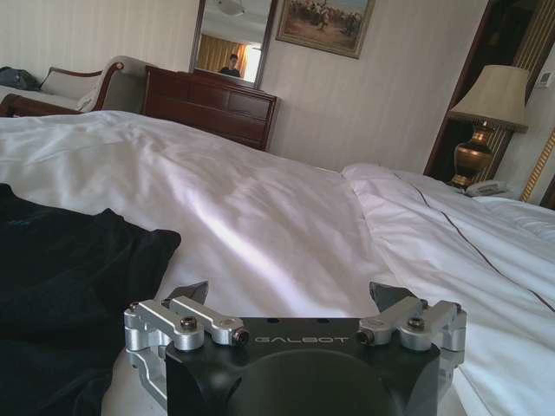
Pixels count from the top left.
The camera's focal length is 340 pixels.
How far is the spot at (90, 391) from where the picture was taken? Answer in m. Leave out the unit.
=> 0.24
What's the depth to the spot at (177, 26)? Answer in m. Leave out the unit.
=> 3.19
How far does the spot at (254, 77) lie from the point of view of this shot? Answer in m. Leave out the unit.
=> 3.23
Distance, the spot at (179, 130) to the spot at (90, 391)? Answer in m. Leave out the unit.
=> 1.25
How much extra depth does the spot at (151, 123) have over the spot at (342, 204)? Answer in m. Leave out the unit.
=> 0.42
